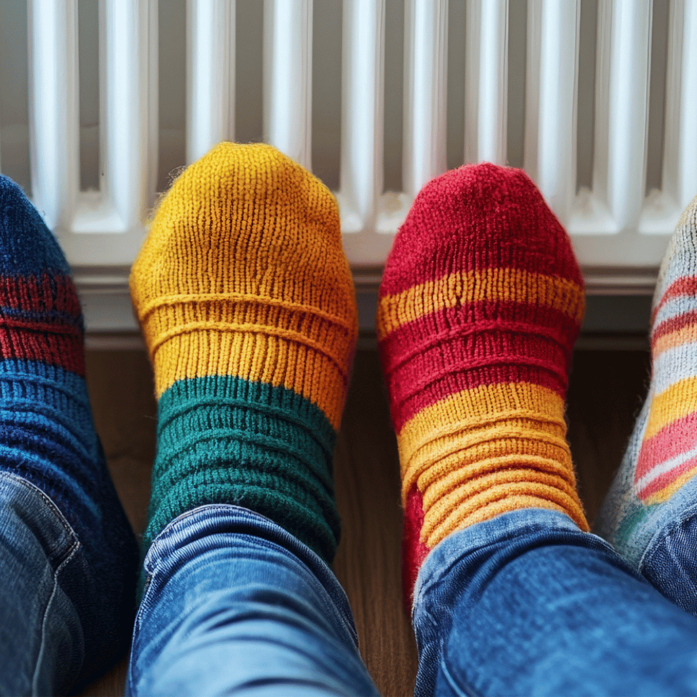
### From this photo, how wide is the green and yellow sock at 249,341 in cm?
10.2 cm

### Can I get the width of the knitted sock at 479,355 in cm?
9.5 cm

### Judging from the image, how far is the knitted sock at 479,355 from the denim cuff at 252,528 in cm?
15.9 cm

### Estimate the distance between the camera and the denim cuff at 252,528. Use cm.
48.5 cm

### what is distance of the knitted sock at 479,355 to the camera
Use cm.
57.8 cm

